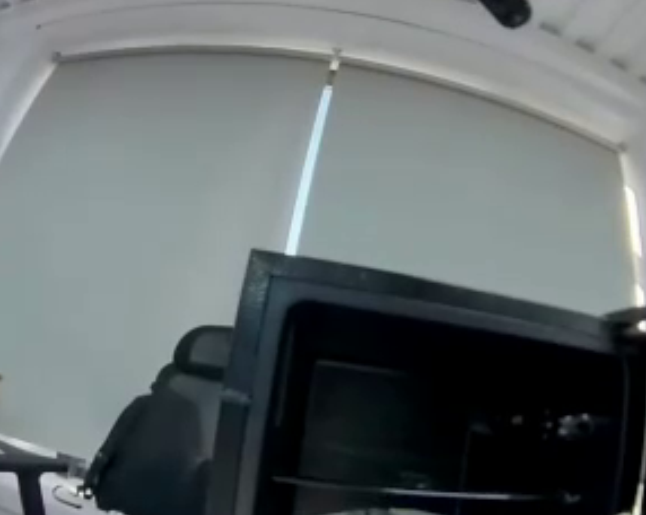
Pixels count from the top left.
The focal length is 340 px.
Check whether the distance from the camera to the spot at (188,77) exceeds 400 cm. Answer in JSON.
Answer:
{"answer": false}
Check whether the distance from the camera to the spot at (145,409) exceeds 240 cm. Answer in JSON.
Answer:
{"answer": false}
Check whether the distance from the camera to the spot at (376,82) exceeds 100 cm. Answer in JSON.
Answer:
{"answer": true}
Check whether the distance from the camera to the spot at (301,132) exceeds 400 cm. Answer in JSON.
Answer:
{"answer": false}
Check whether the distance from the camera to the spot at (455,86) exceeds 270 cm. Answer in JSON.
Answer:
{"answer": false}
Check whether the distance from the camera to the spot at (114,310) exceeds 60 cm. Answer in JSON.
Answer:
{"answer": true}
